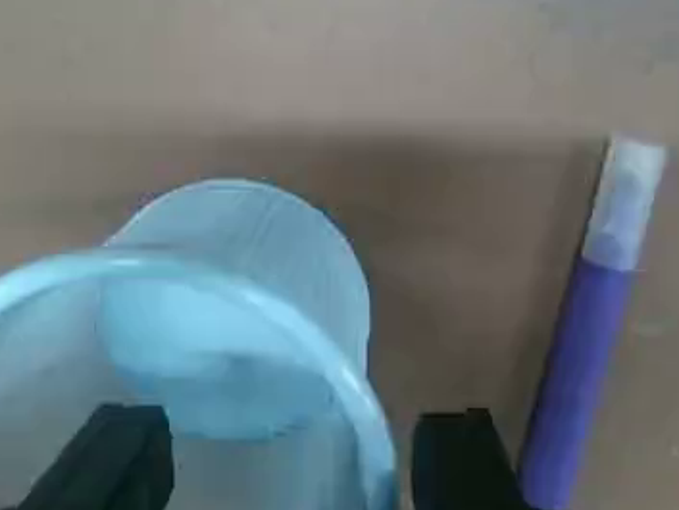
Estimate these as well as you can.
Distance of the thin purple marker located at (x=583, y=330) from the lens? 9in from the camera.
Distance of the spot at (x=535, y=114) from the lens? 8in from the camera.
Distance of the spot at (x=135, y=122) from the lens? 8in from the camera.
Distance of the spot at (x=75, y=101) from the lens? 8in from the camera.
